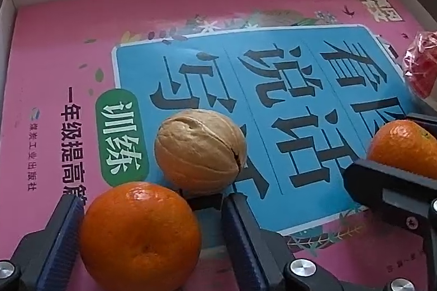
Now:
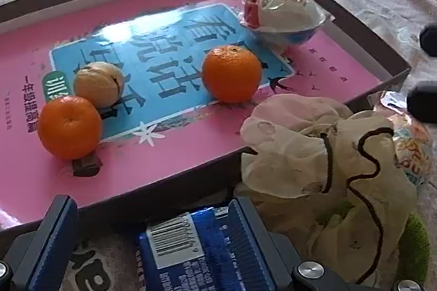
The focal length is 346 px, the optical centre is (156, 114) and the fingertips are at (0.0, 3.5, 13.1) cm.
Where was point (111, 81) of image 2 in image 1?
[229, 159]
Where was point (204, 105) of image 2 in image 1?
[352, 212]
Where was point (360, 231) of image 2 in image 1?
out of view
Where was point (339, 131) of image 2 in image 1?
out of view
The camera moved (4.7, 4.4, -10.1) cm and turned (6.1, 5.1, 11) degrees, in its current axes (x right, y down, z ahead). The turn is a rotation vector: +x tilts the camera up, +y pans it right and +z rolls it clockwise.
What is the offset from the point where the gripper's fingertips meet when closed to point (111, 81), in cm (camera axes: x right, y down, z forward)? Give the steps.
In image 1: (229, 159)
Lens distortion: small
Without the rotation = (229, 159) rotated by (-6.1, -5.1, -11) degrees = (209, 184)
Parallax in y = 184 − 81 = 103 px
Pixels from centre = 184 − 114 = 70 px
Depth = (focal length × move down − pixels from centre × move ahead) ÷ parallax = (346 × 4.4 − 70 × (-10.1)) ÷ 103 = (1522.4 − (-707)) ÷ 103 = 2229.4 ÷ 103 = 21.6 cm
Right of the camera = (x − centre x) × depth ÷ focal length = (111 − 156) × 21.6 ÷ 346 = -2.8 cm
Down from the camera = (y − centre y) × depth ÷ focal length = (81 − 114) × 21.6 ÷ 346 = -2.1 cm
Offset = (right, down, depth) − fingertips = (-2.8, -2.1, 21.6) − (0.0, 3.5, 13.1) = (-2.8, -5.6, 8.5) cm
Between the fingers? no
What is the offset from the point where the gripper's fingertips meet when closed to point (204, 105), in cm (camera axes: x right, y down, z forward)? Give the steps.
In image 1: (352, 212)
Lens distortion: too large to triangulate
Depth ≈ 22.8 cm
Right of the camera = (x − centre x) × depth ÷ focal length = (204 − 156) × 22.8 ÷ 346 = 3.2 cm
Down from the camera = (y − centre y) × depth ÷ focal length = (105 − 114) × 22.8 ÷ 346 = -0.6 cm
Offset = (right, down, depth) − fingertips = (3.2, -0.6, 22.8) − (0.0, 3.5, 13.1) = (3.2, -4.1, 9.7) cm
Between the fingers? no
